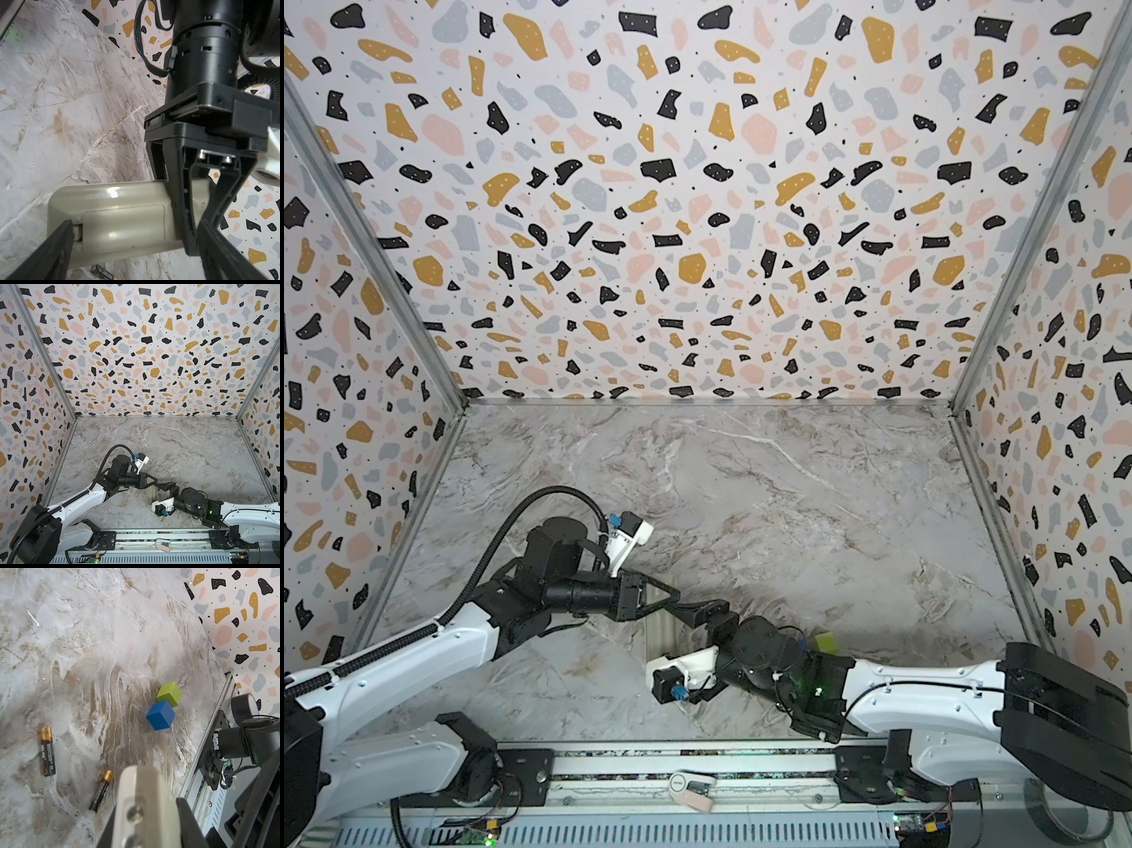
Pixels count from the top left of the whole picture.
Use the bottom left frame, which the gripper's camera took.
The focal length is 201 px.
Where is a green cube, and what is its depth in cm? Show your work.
Position in the image: (170, 694)
Edges: (159, 689), (181, 697)
Apparent size = sqrt((181 - 159)^2 + (697 - 689)^2) = 23 px
Actual size: about 4.1 cm
Depth = focal length * actual size / apparent size = 201 * 4.1 / 23 = 35.8 cm
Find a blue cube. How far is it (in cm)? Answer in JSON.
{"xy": [161, 715], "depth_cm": 30.5}
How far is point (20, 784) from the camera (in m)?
0.177
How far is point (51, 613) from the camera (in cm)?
24.0
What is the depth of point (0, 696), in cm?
18.1
